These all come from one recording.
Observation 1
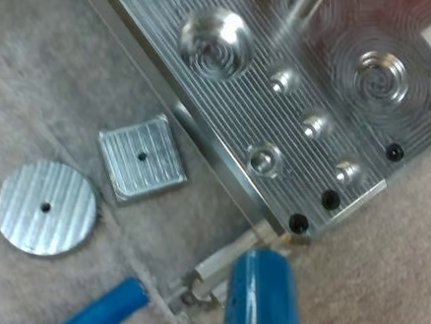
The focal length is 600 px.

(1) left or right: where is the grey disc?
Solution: Left.
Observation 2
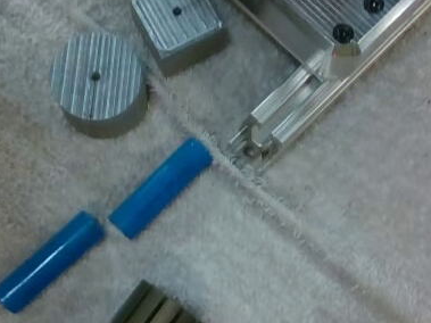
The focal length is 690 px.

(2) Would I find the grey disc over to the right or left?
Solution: Left.
